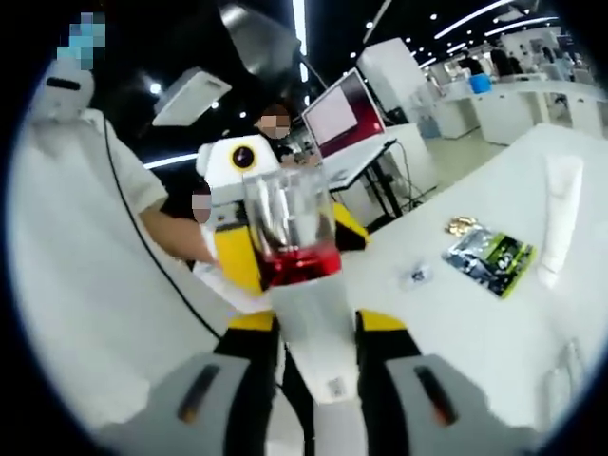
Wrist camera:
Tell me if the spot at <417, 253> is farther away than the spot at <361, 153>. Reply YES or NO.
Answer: NO.
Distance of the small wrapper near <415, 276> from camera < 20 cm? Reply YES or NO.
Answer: NO.
